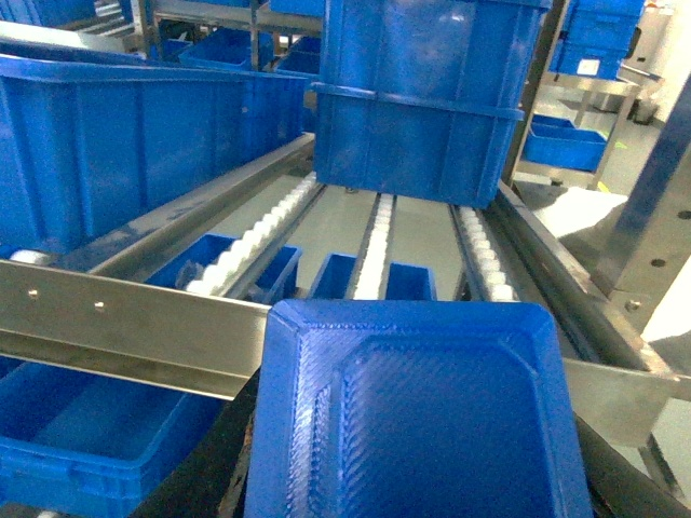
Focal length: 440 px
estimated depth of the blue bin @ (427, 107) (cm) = 71.3
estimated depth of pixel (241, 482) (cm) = 6.3
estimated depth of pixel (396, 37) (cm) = 67.9
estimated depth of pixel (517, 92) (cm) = 69.0
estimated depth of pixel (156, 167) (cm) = 51.8
